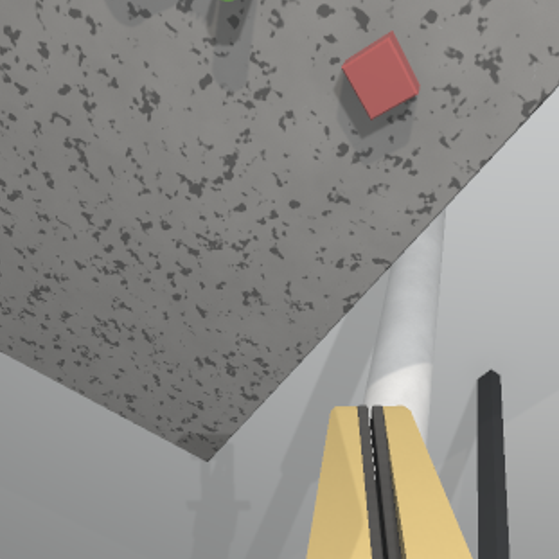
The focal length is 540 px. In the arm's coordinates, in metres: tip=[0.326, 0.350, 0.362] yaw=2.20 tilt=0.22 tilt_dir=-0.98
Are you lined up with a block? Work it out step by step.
Block: pixel (381, 76)
Where the gripper would land: (441, 35)
Offset right in the picture ≈ -0.033 m
Offset up in the picture ≈ -0.021 m
Picture right, in the arm's axes = (cos(yaw), sin(yaw)) = (cos(2.20), sin(2.20)) = (-0.589, 0.808)
Picture up, in the arm's axes = (-sin(yaw), cos(yaw)) = (-0.808, -0.589)
Move = offset right * picture right + offset up * picture up = -0.033 * (-0.589, 0.808) + (-0.021) * (-0.808, -0.589) = (0.036, -0.014) m
New position = tip + move = (0.326, 0.350) + (0.036, -0.014) = (0.362, 0.336) m
Distance to move = sqrt(0.036^2 + (-0.014)^2) = 0.039 m
Lined up (within 0.02 m)? 0.039 >= 0.02, so no
